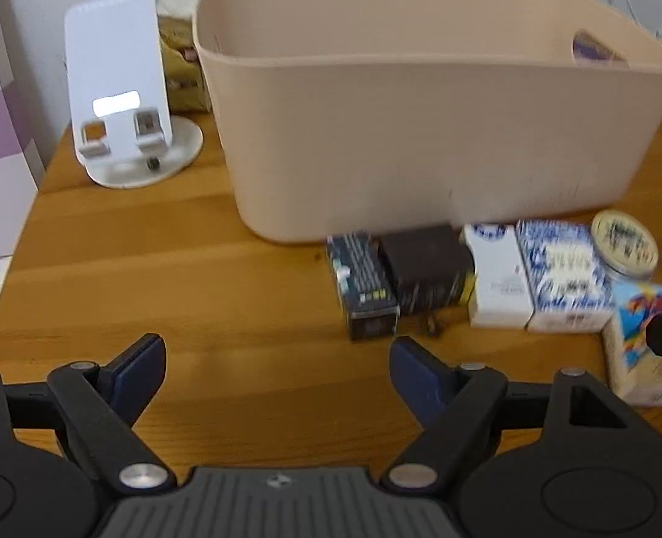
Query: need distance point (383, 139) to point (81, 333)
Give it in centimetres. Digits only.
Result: 18.5
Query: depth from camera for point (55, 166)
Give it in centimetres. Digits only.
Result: 32.3
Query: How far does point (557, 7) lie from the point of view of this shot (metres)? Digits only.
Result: 0.313
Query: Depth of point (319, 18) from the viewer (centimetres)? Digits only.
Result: 32.5
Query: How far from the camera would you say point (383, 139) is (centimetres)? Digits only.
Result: 19.9
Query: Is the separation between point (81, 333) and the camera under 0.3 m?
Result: Yes.
